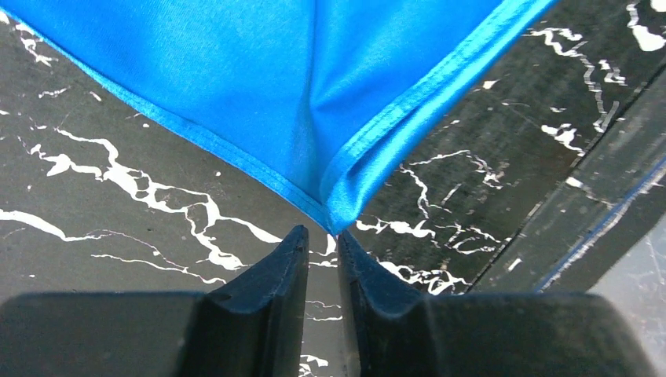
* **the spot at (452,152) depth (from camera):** 0.199 meters.
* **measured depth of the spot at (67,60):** 0.136 meters.
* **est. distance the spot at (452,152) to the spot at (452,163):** 0.007 meters.
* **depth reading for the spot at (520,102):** 0.192 meters.
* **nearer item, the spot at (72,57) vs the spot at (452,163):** The spot at (72,57).
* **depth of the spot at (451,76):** 0.148 meters.
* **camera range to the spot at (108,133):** 0.153 meters.
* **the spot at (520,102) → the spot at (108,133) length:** 0.215 meters.
